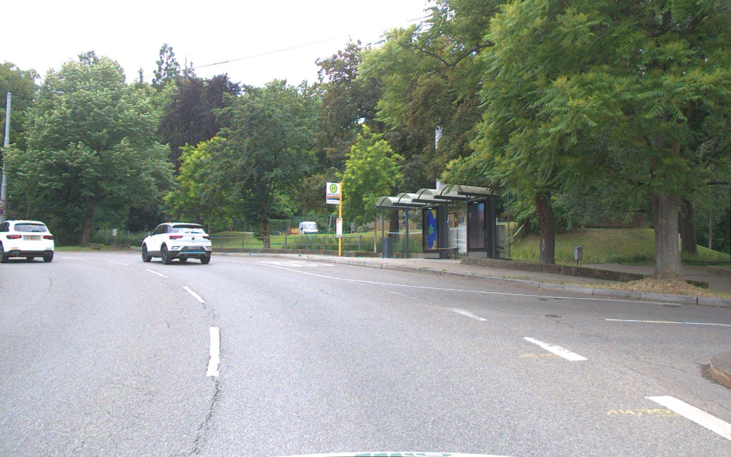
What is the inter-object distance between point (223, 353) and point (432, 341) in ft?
9.13

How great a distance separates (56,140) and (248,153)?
1579cm

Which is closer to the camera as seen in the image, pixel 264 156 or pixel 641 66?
pixel 641 66

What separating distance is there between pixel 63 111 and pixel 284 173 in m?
17.7

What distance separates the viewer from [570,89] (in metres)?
10.9

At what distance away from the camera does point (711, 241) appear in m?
55.3

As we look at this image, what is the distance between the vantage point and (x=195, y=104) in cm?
6409

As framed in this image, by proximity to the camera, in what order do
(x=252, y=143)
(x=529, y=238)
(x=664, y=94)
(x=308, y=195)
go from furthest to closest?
(x=308, y=195)
(x=529, y=238)
(x=252, y=143)
(x=664, y=94)

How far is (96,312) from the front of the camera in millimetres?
11164

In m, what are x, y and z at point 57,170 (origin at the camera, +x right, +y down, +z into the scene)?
(-23.15, -3.81, 45.31)

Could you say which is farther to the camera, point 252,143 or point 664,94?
point 252,143

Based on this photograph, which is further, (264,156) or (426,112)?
(264,156)

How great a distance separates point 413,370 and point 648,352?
3.12 meters

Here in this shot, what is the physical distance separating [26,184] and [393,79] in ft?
120

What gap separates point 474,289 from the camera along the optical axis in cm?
1491

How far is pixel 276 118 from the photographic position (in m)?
36.9

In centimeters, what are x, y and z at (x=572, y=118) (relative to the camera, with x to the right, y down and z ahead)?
(377, -190, 1155)

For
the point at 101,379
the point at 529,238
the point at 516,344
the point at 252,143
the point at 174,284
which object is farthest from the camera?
the point at 529,238

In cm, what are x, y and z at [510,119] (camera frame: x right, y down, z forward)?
(405, -294, 1794)

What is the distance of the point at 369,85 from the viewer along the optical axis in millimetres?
15630

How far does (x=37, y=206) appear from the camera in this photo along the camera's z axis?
157ft

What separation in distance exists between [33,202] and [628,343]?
5009cm

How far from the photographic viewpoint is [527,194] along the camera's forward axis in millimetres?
16288
